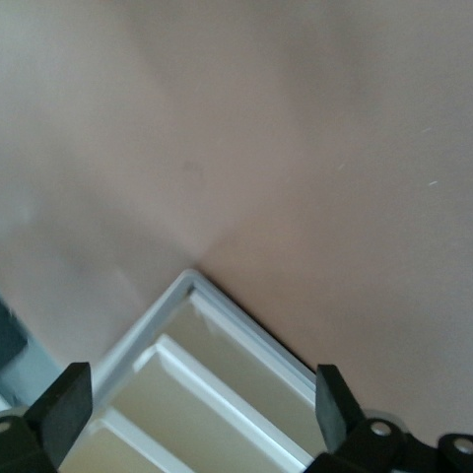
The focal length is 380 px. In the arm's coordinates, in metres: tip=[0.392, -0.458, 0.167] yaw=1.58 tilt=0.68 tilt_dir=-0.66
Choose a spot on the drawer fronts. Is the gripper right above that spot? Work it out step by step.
Drawer fronts: at (205, 395)
Going straight down, the gripper lands at: (313, 203)
Error right in the image ≈ -0.055 m
Error up in the image ≈ -0.159 m
Image right, in the arm's axes = (cos(yaw), sin(yaw)) = (cos(1.58), sin(1.58)) = (-0.009, 1.000)
Image up, in the arm's axes = (-sin(yaw), cos(yaw)) = (-1.000, -0.009)
Move = error right × image right + error up × image up = -0.055 × (-0.009, 1.000) + (-0.159) × (-1.000, -0.009) = (0.159, -0.054) m
Target = tip + move = (0.392, -0.458) + (0.159, -0.054) = (0.551, -0.512) m
Length of the move = √(0.159² + (-0.054)²) = 0.168 m
Lined up (within 0.02 m)? 0.168 ≥ 0.02, so no
